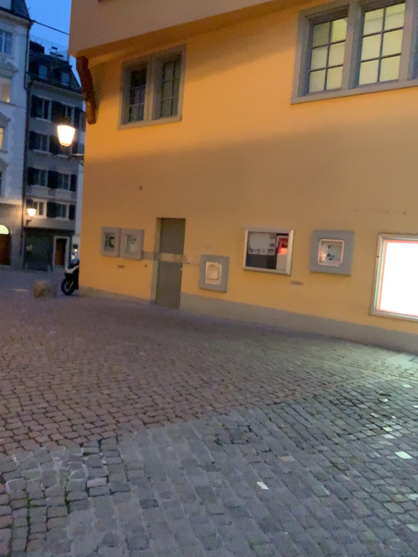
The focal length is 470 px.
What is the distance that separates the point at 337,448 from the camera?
10.9 feet

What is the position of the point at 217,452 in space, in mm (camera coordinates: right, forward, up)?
(64, 3121, -1209)

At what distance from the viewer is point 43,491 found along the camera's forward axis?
2.50 meters

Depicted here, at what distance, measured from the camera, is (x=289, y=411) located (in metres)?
4.04

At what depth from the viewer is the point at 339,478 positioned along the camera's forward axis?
2871 millimetres

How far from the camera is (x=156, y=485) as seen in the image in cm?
265

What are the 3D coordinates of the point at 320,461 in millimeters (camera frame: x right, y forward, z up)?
(745, 3102, -1259)

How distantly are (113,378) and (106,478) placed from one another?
192 cm

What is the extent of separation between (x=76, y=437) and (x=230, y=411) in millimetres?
1325

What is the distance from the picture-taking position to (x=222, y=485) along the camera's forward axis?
270cm

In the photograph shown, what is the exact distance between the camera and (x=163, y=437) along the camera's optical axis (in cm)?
330

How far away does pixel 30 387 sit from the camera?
4090 mm

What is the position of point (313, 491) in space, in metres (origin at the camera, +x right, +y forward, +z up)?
(0.61, 2.69, -1.27)

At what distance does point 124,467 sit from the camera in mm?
2820
